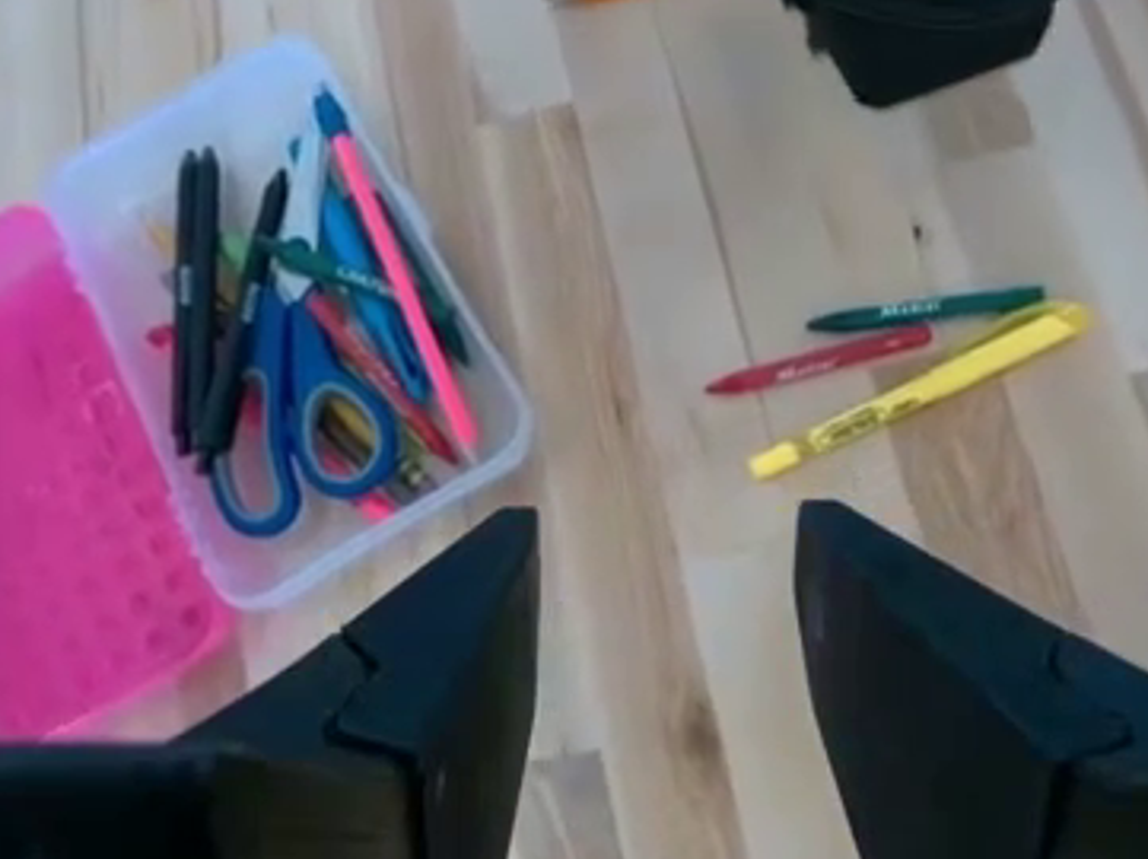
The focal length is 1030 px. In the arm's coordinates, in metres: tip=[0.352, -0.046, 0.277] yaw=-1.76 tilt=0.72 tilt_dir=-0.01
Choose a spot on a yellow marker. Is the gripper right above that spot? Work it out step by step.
Yellow marker: at (923, 392)
Where the gripper would land: (730, 701)
Error right in the image ≈ 0.078 m
Error up in the image ≈ 0.109 m
Image right, in the arm's axes = (cos(yaw), sin(yaw)) = (cos(-1.76), sin(-1.76)) = (-0.188, -0.982)
Image up, in the arm's axes = (-sin(yaw), cos(yaw)) = (0.982, -0.188)
Move = error right × image right + error up × image up = 0.078 × (-0.188, -0.982) + 0.109 × (0.982, -0.188) = (0.092, -0.097) m
New position = tip + move = (0.352, -0.046) + (0.092, -0.097) = (0.444, -0.143) m
Length of the move = √(0.092² + (-0.097)²) = 0.134 m
Lined up (within 0.02 m)? 0.134 ≥ 0.02, so no
